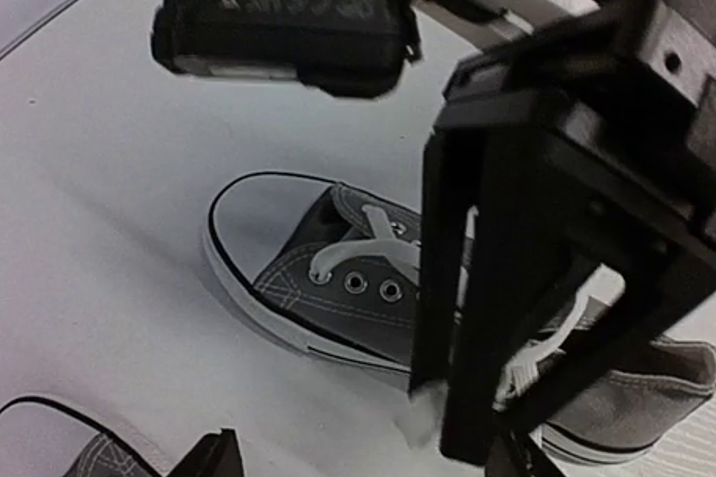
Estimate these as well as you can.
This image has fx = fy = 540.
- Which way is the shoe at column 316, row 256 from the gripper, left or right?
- left
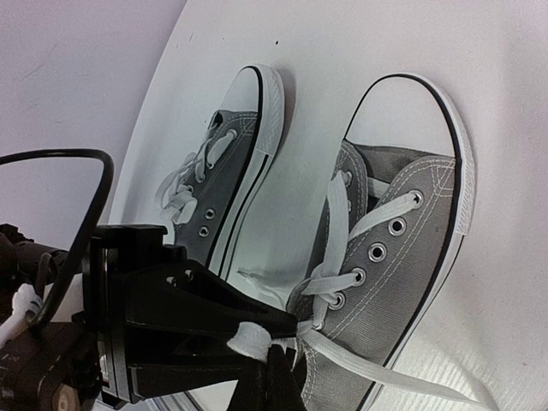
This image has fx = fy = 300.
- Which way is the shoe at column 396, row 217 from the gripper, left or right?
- right
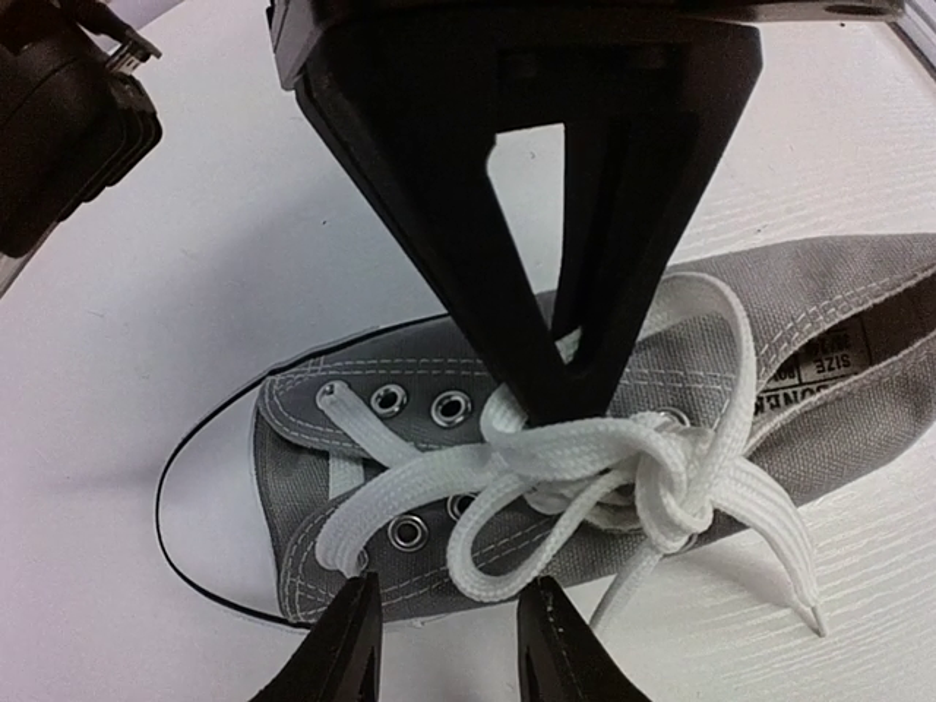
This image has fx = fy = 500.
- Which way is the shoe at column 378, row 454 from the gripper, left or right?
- left
